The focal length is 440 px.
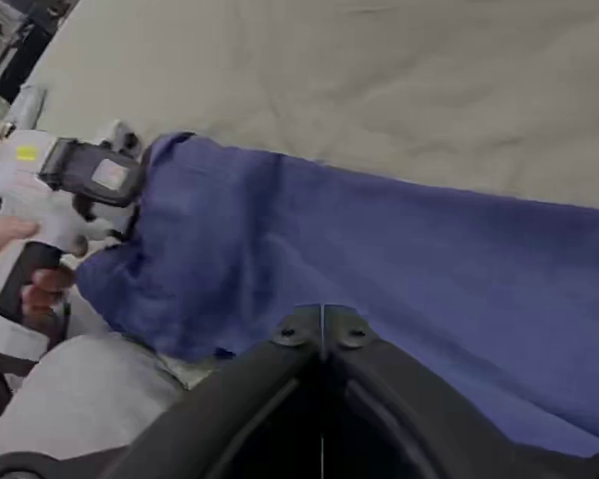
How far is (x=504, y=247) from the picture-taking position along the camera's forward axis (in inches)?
9.32

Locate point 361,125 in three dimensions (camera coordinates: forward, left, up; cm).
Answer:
(32.6, -4.8, 8.7)

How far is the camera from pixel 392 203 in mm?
288

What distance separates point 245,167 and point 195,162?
66 millimetres

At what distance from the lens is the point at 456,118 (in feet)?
0.92

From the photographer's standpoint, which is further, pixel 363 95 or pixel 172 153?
pixel 172 153

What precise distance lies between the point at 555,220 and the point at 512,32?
5.93 inches

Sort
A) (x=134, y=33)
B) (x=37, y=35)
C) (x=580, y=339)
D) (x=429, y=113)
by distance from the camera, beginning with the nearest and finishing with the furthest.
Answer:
(x=580, y=339), (x=429, y=113), (x=134, y=33), (x=37, y=35)

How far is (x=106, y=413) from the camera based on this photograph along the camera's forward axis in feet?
0.97

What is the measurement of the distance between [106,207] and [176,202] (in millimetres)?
64

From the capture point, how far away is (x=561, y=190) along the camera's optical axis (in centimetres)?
22.8

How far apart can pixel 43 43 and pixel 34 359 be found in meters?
1.94

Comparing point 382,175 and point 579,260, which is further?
point 382,175

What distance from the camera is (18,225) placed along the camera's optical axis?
0.35 m

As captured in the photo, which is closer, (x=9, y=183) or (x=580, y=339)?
(x=580, y=339)

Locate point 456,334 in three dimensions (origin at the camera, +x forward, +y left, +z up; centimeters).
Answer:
(24.2, -8.8, -5.8)

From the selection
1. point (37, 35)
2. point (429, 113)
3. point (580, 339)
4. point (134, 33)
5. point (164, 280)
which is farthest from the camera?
point (37, 35)

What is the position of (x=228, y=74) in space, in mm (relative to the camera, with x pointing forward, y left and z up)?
(447, 80, 176)

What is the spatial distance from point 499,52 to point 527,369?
8.47 inches

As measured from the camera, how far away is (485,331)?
0.23m

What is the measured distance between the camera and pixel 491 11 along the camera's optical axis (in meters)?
0.28

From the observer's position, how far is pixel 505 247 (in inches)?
9.32

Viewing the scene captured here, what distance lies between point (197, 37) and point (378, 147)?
0.34 meters
